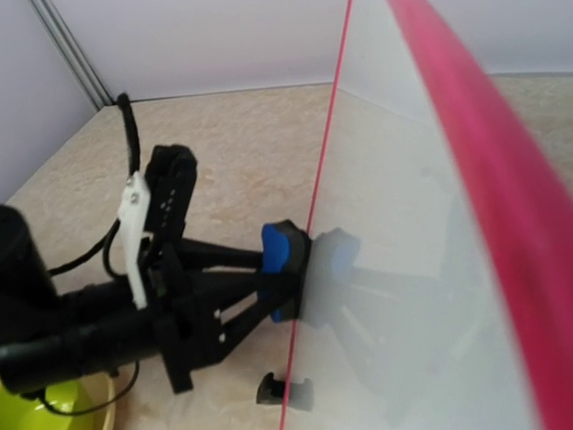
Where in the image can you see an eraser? (285, 256)
